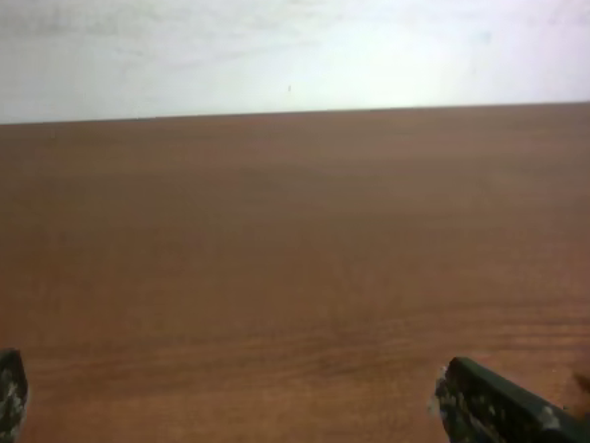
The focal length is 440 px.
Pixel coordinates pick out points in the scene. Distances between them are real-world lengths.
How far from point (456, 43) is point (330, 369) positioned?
51.6 centimetres

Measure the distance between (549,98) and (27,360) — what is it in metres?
0.766

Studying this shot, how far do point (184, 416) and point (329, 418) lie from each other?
0.290 ft

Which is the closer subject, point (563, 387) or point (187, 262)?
point (563, 387)

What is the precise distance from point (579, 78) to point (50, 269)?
2.504ft

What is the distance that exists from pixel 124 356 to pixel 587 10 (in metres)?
0.726

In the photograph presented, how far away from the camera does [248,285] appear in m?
0.352

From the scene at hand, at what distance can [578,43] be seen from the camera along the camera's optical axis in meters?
0.663

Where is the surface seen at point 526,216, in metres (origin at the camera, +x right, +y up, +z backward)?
(0.227, 0.005, -0.460)

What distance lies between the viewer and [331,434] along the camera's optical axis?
0.261 metres

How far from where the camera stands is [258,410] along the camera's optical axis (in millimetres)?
268

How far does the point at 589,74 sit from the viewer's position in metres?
0.697

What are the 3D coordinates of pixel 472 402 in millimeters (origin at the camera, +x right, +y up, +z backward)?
(35, -36, -90)

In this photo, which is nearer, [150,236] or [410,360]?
[410,360]

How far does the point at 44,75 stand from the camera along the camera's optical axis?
1.754 ft

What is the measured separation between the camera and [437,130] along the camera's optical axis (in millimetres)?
610

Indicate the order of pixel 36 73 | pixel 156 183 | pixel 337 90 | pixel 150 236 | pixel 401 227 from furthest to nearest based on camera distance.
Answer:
pixel 337 90 > pixel 36 73 > pixel 156 183 > pixel 401 227 > pixel 150 236

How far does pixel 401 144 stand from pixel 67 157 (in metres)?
0.415

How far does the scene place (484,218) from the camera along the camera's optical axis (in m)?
0.453

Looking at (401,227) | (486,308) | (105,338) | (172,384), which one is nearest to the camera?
(172,384)

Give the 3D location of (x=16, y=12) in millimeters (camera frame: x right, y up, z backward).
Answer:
(-336, 253, -487)

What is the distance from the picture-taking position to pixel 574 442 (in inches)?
2.64

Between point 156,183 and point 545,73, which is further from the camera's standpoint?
point 545,73
